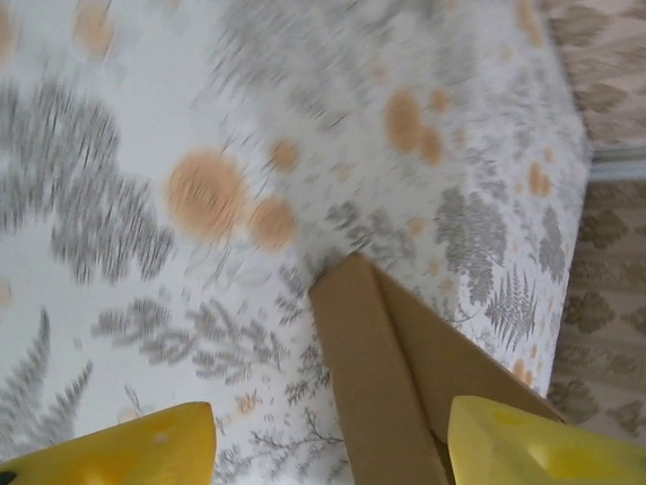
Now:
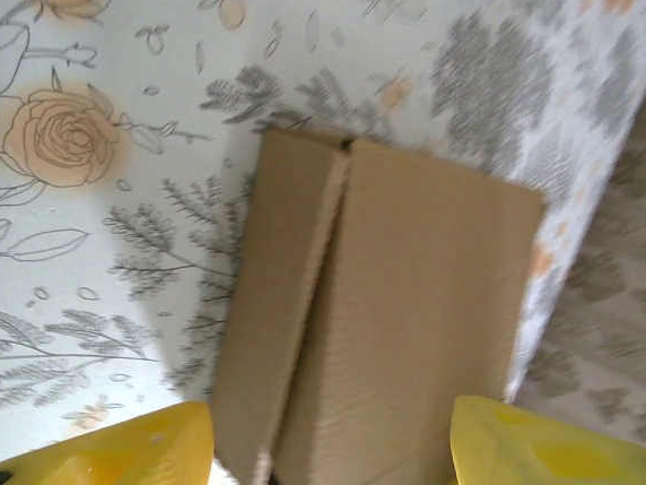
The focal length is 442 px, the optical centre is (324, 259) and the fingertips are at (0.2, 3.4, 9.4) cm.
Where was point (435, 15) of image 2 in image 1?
[434, 185]
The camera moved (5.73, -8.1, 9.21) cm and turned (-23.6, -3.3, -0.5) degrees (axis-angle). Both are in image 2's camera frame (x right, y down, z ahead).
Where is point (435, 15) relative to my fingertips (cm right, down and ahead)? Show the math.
In image 1: (434, 185)
Lens distortion: small
Corrected for the turn = (434, 185) rotated by (23.6, 3.3, 0.5) degrees = (486, -31)
Shift in x = 486 - 435 = 51 px
Pixels from centre = 486 - 324 = 162 px
Depth = (focal length * move right - pixels from centre * move ahead) / shift = (442 * 5.73 - 162 * 9.21) / 51 = (2532.66 - 1492.02) / 51 = 1040.64 / 51 = 20.4 cm
Right of the camera ≈ 5.2 cm
Down from the camera ≈ -11.4 cm
Offset = (right, down, depth) - fingertips = (5.2, -11.4, 20.4) - (0.2, 3.4, 9.4) = (5.0, -14.8, 11.0) cm
Between the fingers? no
